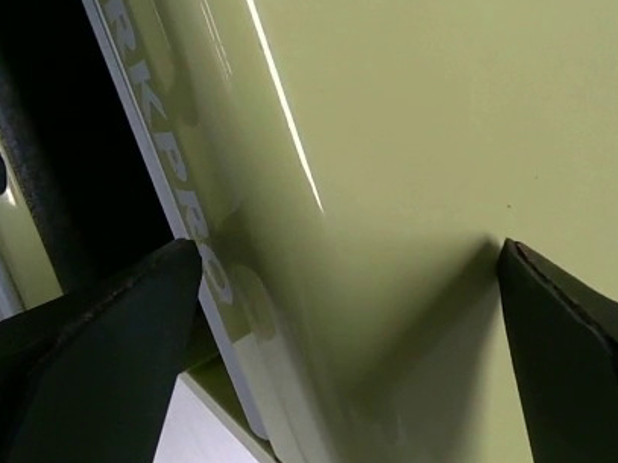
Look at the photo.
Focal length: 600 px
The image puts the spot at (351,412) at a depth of 13.5 centimeters.
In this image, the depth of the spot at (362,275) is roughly 12.9 centimeters.
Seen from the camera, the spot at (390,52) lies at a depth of 12.6 centimeters.
